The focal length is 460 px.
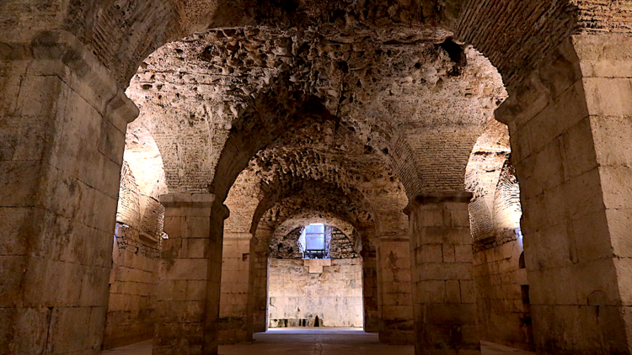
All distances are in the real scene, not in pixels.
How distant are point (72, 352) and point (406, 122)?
5716 millimetres

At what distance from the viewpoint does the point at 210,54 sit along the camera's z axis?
5.79 m

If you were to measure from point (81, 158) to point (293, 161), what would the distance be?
769 centimetres

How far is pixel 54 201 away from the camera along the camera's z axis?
269 centimetres

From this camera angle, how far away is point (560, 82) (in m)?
3.08

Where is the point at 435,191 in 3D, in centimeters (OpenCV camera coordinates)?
(187, 22, 716)

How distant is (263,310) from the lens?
15.2 m

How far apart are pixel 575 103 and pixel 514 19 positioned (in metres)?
1.00

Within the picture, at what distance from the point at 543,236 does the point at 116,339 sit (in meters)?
8.88

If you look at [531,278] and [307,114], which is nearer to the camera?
[531,278]

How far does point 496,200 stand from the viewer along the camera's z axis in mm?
10289

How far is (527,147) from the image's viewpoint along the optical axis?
3.55 metres

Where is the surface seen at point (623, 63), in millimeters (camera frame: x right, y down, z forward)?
(1951, -723, 2889)

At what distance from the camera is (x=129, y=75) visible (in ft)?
12.3

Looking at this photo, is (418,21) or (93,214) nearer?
(93,214)

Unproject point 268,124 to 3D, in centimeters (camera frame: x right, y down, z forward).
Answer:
(-80, -88, 765)

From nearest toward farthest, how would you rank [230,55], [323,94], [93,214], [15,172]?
[15,172] → [93,214] → [230,55] → [323,94]

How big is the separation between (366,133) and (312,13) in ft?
10.5

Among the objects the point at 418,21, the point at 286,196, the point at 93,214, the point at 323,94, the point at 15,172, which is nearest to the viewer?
the point at 15,172

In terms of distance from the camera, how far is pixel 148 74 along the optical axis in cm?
620

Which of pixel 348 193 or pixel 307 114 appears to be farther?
pixel 348 193

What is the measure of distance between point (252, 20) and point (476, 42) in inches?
91.7

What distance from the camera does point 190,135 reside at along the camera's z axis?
23.6 feet
